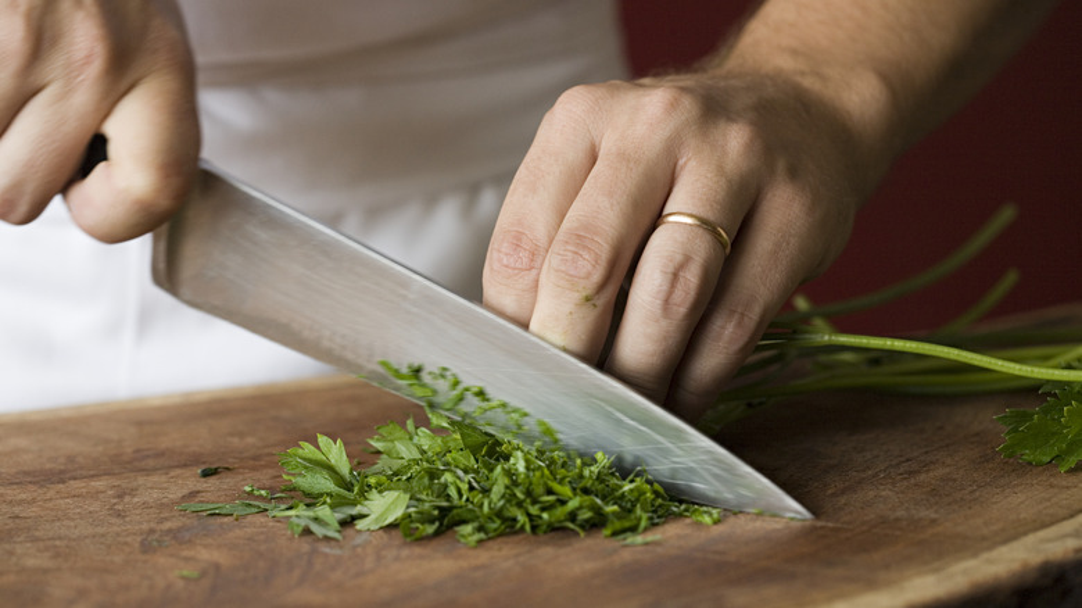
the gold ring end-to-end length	21 mm
